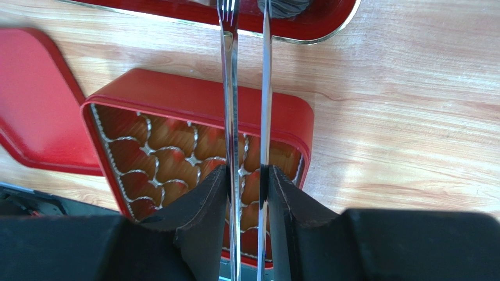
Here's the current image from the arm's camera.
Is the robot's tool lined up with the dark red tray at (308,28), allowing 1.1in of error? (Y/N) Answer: N
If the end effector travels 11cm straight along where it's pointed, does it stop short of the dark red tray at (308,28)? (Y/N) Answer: N
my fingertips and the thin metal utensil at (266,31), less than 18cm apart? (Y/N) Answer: Y
